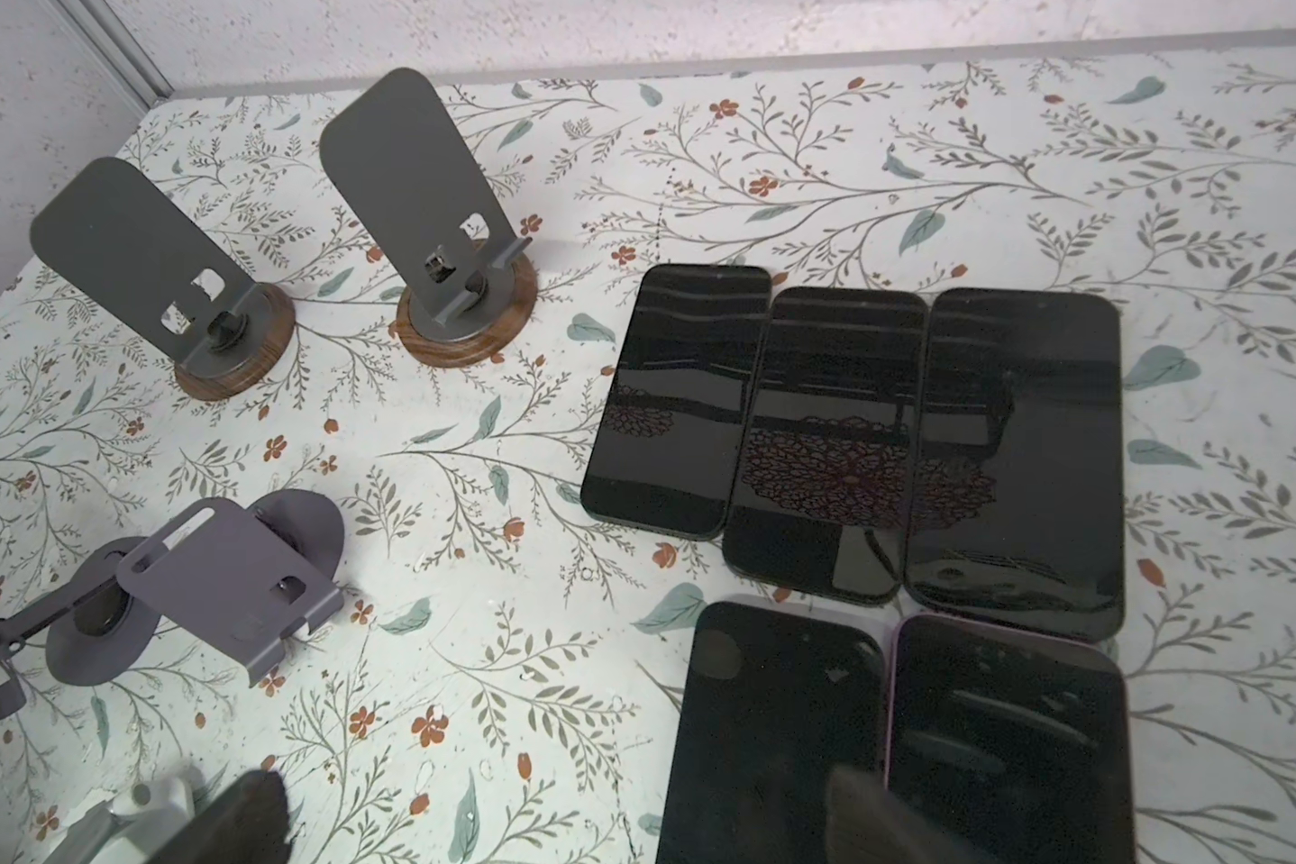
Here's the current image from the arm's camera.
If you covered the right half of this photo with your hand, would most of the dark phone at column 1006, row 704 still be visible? No
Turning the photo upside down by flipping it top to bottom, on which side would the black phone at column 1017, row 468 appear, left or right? Right
